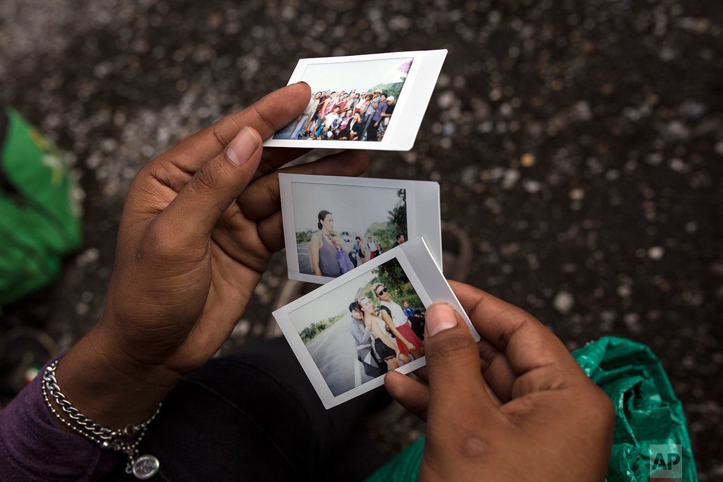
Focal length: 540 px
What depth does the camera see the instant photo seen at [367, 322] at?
27.9 cm

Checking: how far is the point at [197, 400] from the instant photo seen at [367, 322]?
10.5 cm

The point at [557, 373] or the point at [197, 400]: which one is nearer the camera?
The point at [557, 373]

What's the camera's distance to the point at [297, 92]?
27.9 cm

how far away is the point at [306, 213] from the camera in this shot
29.7 cm

